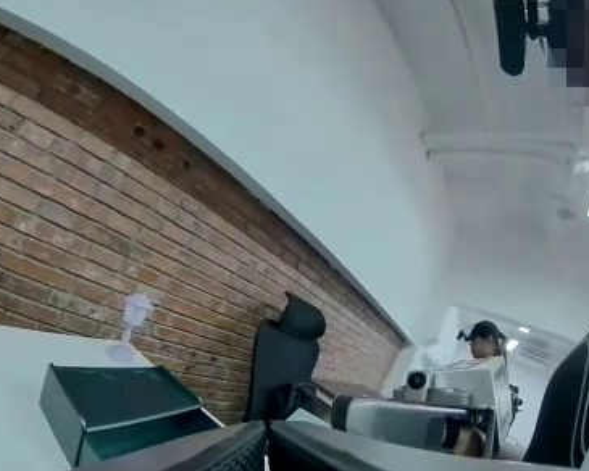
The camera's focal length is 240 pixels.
depth to point x=267, y=210 (centimeters) ... 105
box position in the image ... x=118, y=407
larger camera distance point x=283, y=355 or point x=442, y=158 ... point x=442, y=158
